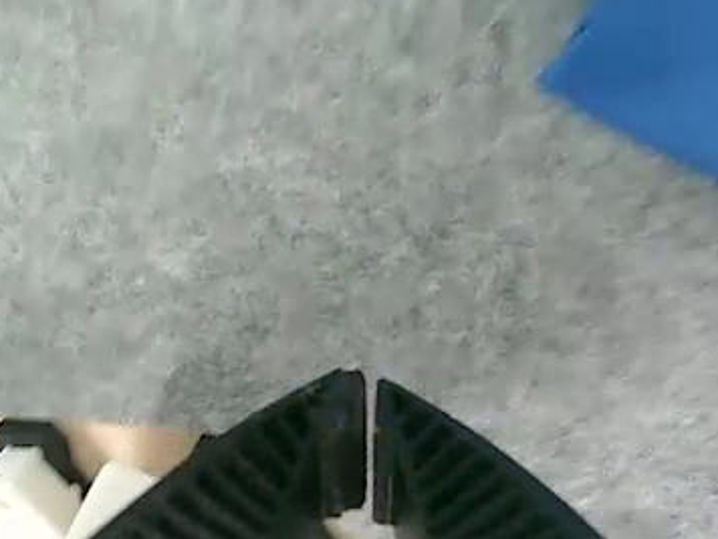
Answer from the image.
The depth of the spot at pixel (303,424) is 12 cm.
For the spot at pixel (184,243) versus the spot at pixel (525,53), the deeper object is the spot at pixel (184,243).
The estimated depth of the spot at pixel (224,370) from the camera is 23 cm.
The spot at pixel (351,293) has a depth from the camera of 22 cm.
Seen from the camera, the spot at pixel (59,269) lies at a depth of 23 cm.
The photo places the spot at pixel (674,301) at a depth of 21 cm.
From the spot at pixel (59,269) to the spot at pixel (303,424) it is 12 cm.
